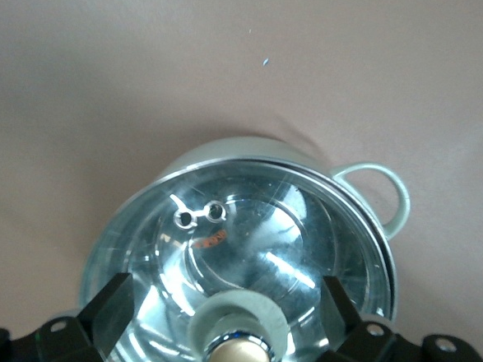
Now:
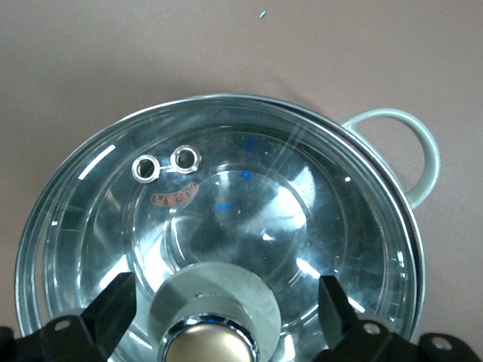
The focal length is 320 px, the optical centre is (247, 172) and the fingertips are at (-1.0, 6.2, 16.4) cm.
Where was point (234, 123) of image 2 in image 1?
[245, 172]
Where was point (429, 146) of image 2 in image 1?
[402, 193]
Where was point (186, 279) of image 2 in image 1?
[219, 303]
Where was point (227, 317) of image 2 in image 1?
[250, 332]
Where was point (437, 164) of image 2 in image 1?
[408, 205]
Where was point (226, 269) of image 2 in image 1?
[247, 295]
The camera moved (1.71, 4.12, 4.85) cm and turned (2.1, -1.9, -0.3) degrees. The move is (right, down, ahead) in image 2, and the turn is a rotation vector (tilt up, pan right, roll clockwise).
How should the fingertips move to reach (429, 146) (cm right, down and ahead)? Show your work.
In image 1: (402, 193)
Lens distortion: small
Without the rotation = (402, 193) rotated by (-2.1, 1.9, 0.3) degrees = (416, 206)
Disparity in y = 206 - 146 = 60 px
Pixels from centre = 206 - 172 = 34 px
Depth = (focal length · move down - pixels from centre · move ahead) / disparity = (320 · 4.12 - 34 · 4.85) / 60 = (1318.4 - 164.9) / 60 = 1153.5 / 60 = 19.2 cm
Right of the camera = (x - centre x) · depth / focal length = (429 - 247) · 19.2 / 320 = 10.9 cm
Down from the camera = (y - centre y) · depth / focal length = (146 - 172) · 19.2 / 320 = -1.6 cm
Offset = (right, down, depth) - fingertips = (10.9, -1.6, 19.2) - (-1.0, 6.2, 16.4) = (11.9, -7.8, 2.8) cm
Between the fingers? no
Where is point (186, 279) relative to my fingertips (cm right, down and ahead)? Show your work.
In image 1: (219, 303)
Lens distortion: small
Without the rotation = (219, 303) rotated by (-2.1, 1.9, 0.3) degrees = (229, 316)
Disparity in x = 229 - 186 = 43 px
Pixels from centre = 229 - 247 = -18 px
Depth = (focal length · move right - pixels from centre · move ahead) / disparity = (320 · 1.71 - (-18) · 4.85) / 43 = (547.2 - (-87.3)) / 43 = 634.5 / 43 = 14.8 cm
Right of the camera = (x - centre x) · depth / focal length = (186 - 247) · 14.8 / 320 = -2.8 cm
Down from the camera = (y - centre y) · depth / focal length = (279 - 172) · 14.8 / 320 = 4.9 cm
Offset = (right, down, depth) - fingertips = (-2.8, 4.9, 14.8) - (-1.0, 6.2, 16.4) = (-1.8, -1.3, -1.6) cm
Between the fingers? maybe
